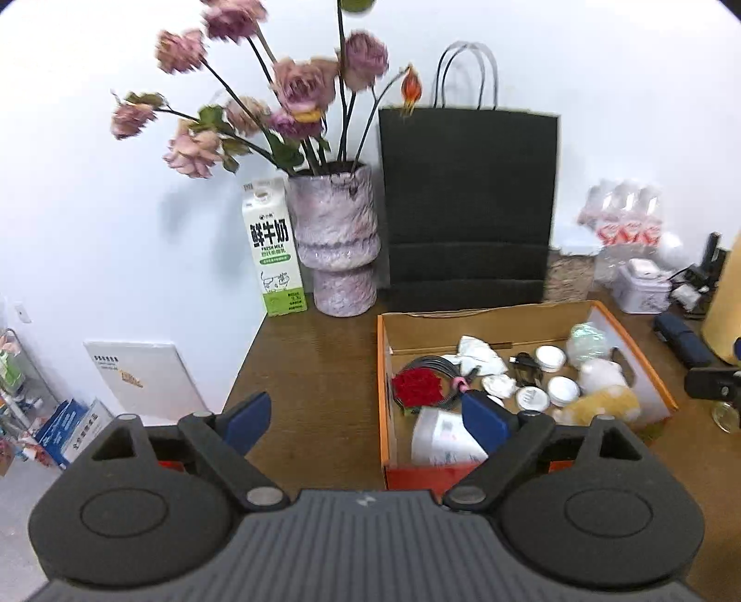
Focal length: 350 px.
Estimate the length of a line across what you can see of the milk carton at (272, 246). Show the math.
Actual size ≈ 7.1 cm
Endpoints: (251, 250), (294, 243)
Apparent size = √((294 - 251)² + (250 - 243)²) = 44 px
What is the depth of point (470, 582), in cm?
3.7
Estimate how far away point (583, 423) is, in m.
0.29
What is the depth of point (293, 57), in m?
0.44
